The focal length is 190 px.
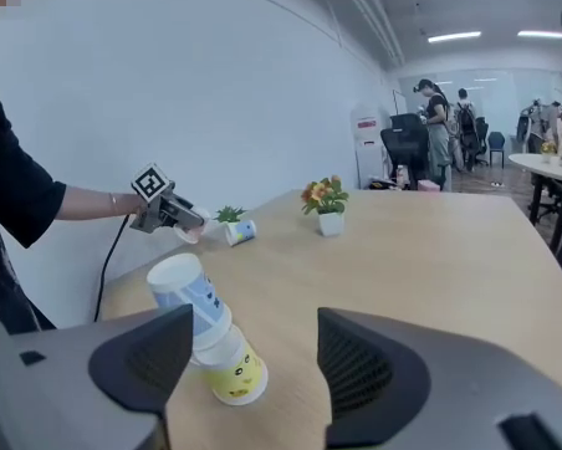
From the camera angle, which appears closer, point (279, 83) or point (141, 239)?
point (141, 239)

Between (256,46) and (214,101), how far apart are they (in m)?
0.552

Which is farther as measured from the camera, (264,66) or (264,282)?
(264,66)

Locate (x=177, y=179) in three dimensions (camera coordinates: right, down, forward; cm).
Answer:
(-39.2, -17.2, 62.8)

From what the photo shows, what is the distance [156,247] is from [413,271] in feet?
2.435

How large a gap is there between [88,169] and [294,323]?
2.328 ft

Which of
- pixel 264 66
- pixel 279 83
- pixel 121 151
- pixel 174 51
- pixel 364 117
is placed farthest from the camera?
pixel 364 117

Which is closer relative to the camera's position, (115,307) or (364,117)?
(115,307)

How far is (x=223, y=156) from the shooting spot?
0.771 meters

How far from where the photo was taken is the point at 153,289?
14.2cm

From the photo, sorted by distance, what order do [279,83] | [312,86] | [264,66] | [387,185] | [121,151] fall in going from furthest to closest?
[387,185], [312,86], [279,83], [264,66], [121,151]

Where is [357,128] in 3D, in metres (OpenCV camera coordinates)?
(0.889, -1.067, 1.926)

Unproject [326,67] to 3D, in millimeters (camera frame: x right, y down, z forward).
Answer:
(491, -1503, 1475)

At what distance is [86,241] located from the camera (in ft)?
1.329

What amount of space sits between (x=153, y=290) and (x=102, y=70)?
0.791 meters

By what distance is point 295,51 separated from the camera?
1.107 meters

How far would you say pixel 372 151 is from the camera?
193.9 cm

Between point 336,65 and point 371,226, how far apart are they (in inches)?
83.07

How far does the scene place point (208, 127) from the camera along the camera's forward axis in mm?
696

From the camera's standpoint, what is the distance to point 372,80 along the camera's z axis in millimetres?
2809

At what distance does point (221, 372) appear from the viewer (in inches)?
5.98

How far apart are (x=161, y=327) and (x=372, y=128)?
7.704 feet

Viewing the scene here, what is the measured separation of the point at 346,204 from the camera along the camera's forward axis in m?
0.704
